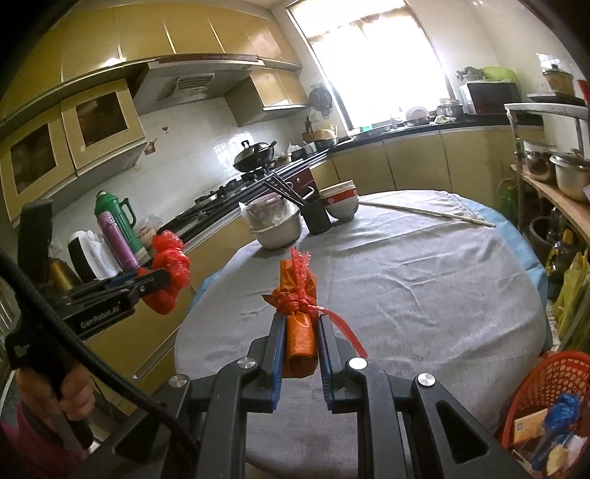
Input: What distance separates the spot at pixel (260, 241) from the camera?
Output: About 71.7 cm
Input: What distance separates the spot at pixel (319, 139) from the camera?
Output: About 182.4 cm
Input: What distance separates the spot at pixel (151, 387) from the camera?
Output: About 58.4 cm
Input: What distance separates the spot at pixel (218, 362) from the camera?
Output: About 37.1 cm
